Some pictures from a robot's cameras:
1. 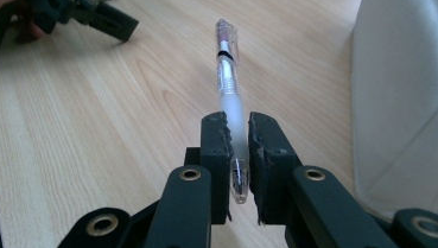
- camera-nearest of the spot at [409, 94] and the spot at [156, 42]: spot at [409, 94]
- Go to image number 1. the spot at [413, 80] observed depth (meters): 0.10
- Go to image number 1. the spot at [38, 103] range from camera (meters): 0.20
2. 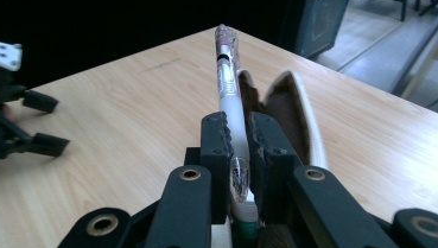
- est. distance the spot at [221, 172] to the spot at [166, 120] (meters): 0.31
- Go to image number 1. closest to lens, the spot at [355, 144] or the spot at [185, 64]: spot at [355, 144]
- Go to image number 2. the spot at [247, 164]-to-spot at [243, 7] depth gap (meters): 1.26
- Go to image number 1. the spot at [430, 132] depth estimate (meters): 0.09
